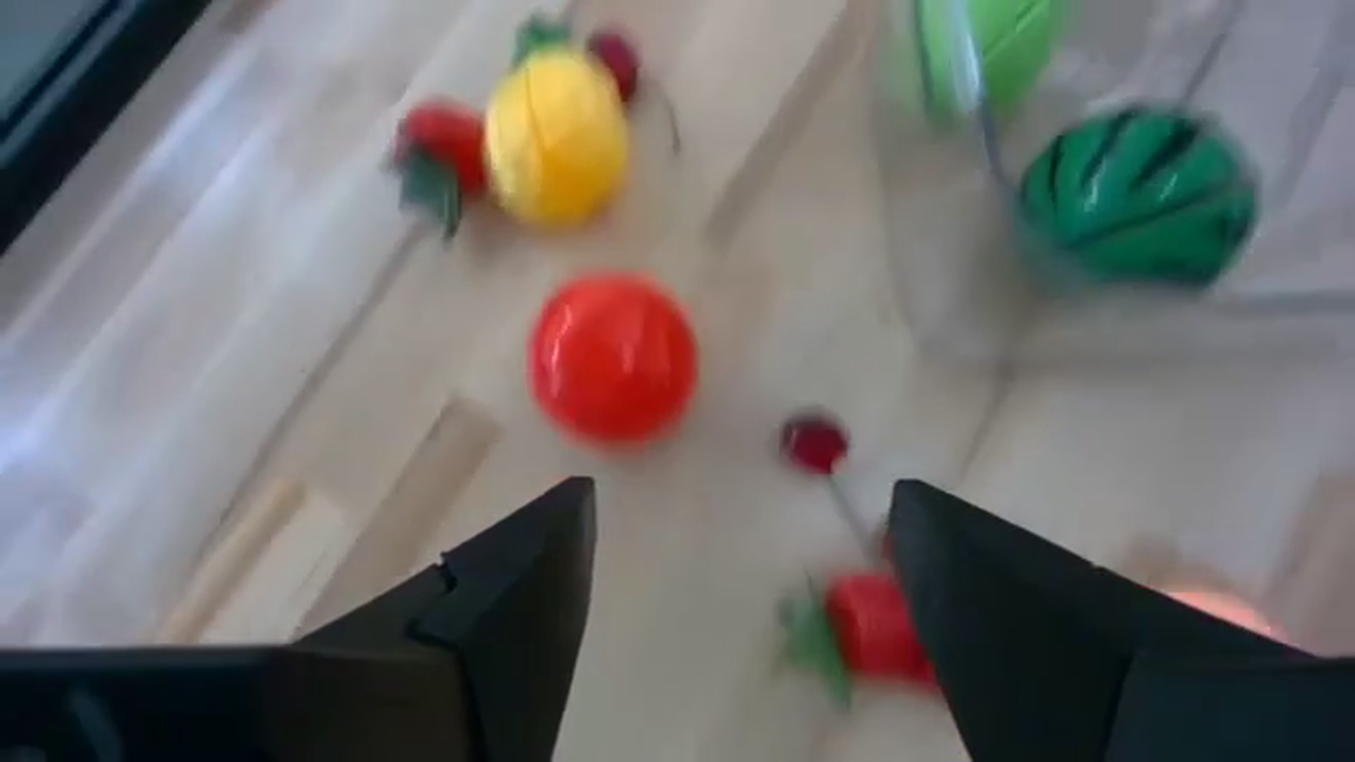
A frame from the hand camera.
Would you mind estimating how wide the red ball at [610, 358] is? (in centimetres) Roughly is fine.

Around 5 centimetres

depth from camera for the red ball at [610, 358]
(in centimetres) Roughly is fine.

Around 20 centimetres

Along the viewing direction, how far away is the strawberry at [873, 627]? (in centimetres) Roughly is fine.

Around 20 centimetres

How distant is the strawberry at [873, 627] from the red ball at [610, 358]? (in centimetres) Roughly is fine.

Around 11 centimetres

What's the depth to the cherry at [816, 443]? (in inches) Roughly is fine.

Around 9 inches

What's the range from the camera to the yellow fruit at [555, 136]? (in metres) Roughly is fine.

Around 0.21 metres

